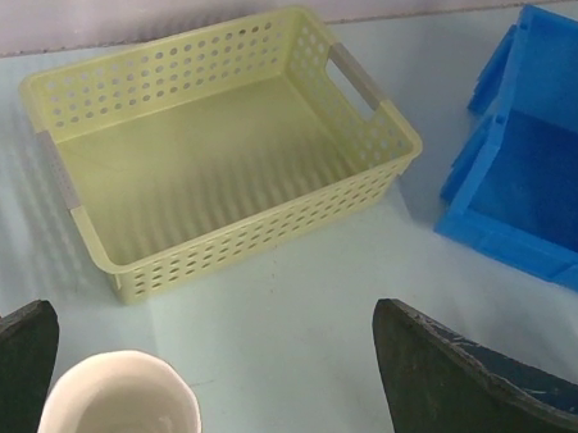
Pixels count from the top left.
So how far away from us is the surface at (487, 200) in this picture?
Answer:
22.9 inches.
depth from camera for the surface at (350, 42)
Answer:
27.0 inches.
How far away does the surface at (253, 328) sit from the point where this was shot?
Answer:
18.2 inches.
What distance is there between the surface at (290, 101) and the surface at (253, 328)?
Answer:
10.4 inches.
So is the surface at (77, 87) further from the camera than 40 inches, would you say?
Answer:
No.
What is the distance between the camera and the surface at (18, 112)?
Answer:
21.1 inches.
